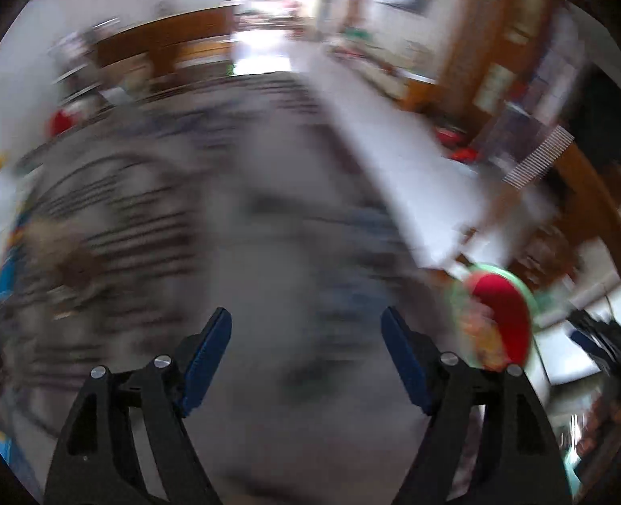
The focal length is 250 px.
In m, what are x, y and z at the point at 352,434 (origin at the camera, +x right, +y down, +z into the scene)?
(0.036, 0.156, 0.167)

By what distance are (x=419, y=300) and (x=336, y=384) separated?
0.121 meters

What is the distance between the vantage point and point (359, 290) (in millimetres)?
235

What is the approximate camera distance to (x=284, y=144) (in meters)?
0.332

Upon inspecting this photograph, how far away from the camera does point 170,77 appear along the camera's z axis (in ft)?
3.641

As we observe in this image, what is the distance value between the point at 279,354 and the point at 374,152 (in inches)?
65.08

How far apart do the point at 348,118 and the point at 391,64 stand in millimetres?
1010

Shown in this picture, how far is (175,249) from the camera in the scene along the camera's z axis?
9.12 inches

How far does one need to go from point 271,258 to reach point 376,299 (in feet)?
0.364

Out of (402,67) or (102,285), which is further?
(402,67)

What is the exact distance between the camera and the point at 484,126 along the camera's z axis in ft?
4.941

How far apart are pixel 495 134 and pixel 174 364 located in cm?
217.1

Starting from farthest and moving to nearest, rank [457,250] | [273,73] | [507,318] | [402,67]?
[402,67] > [457,250] > [273,73] > [507,318]

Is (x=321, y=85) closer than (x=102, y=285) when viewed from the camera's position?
No

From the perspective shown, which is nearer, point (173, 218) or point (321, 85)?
point (173, 218)

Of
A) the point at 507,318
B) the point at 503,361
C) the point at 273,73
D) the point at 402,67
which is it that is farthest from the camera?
the point at 402,67

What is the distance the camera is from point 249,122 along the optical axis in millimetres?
357

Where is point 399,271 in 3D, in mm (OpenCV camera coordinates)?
(96, 20, 252)

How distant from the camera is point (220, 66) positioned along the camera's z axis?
1390 millimetres

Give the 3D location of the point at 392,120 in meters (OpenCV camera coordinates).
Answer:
(0.736, -1.179, 1.895)

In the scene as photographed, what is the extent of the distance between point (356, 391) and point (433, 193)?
157.3 centimetres

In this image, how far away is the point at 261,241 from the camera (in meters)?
0.250

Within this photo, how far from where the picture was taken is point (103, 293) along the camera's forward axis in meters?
0.193
